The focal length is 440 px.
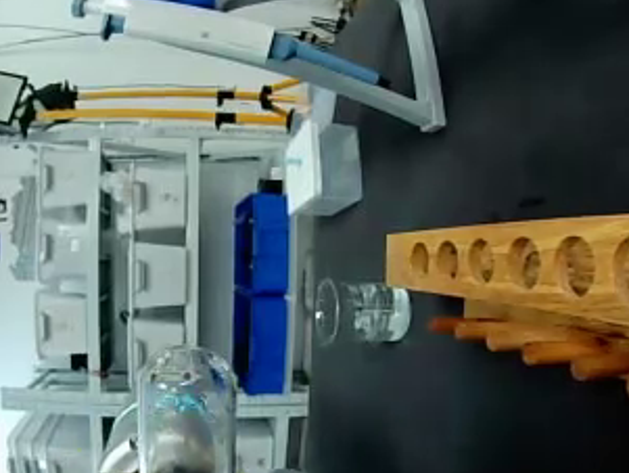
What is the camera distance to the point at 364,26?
1.724 feet

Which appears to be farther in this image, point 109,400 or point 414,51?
point 109,400

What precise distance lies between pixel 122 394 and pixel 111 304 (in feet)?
1.799

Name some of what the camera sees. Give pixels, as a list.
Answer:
- small glass beaker [360, 314]
- rack [577, 283]

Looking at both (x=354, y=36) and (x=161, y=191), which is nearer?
(x=354, y=36)

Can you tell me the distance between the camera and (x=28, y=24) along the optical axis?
83.54 inches

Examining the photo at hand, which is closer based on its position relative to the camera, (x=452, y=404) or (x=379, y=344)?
(x=452, y=404)

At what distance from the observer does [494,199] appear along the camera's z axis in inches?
12.41

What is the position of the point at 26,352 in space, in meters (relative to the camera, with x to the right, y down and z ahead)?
(-1.566, 0.604, 1.979)

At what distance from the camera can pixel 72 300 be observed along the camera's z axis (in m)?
1.611

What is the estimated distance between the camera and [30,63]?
2.098 meters

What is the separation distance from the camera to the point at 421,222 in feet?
1.378

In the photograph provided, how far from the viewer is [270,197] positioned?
180.0 cm

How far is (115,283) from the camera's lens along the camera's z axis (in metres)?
2.035

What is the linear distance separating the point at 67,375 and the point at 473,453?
2.132 meters

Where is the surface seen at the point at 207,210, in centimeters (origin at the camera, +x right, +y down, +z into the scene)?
(-56.4, -14.6, 232.2)

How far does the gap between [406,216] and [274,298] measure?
4.622 ft

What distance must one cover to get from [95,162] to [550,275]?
1827 millimetres
